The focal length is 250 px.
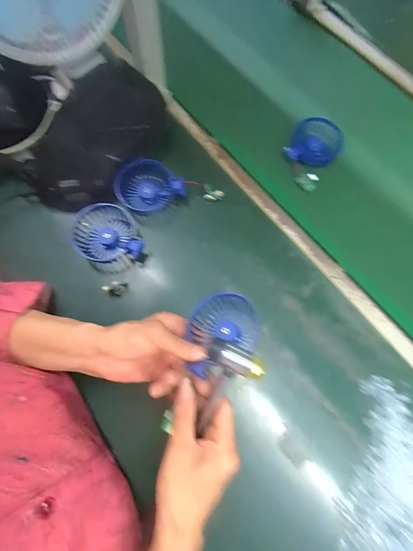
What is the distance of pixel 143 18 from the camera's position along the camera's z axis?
36.3 centimetres

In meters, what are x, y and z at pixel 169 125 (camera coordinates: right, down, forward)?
(-0.066, -0.267, 0.447)

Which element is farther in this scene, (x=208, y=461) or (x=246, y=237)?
(x=246, y=237)

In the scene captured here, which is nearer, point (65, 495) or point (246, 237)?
point (65, 495)

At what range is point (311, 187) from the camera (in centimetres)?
43.9

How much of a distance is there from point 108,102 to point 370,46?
0.607 meters

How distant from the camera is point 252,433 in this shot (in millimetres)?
342

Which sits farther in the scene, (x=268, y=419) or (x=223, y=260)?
(x=223, y=260)

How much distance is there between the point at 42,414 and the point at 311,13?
89.0cm

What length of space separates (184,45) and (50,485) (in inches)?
23.93

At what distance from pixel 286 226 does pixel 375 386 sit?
0.267 metres

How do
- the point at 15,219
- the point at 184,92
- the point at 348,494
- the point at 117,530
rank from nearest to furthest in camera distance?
the point at 117,530, the point at 348,494, the point at 15,219, the point at 184,92

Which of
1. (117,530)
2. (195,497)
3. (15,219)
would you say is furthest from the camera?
(15,219)

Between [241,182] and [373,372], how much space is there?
0.357 meters

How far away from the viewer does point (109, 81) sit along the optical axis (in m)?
0.390

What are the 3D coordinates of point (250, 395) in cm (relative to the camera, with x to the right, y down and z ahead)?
(6.1, 16.8, 35.2)

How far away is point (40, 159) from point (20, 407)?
0.374 meters

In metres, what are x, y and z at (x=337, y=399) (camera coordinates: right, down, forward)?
(0.181, 0.171, 0.349)

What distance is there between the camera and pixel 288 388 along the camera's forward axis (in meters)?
0.354

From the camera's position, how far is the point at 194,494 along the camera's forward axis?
218 mm

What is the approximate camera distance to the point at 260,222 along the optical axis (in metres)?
0.415

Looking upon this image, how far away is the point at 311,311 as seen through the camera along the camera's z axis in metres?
0.382

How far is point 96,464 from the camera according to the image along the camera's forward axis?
26.6 cm
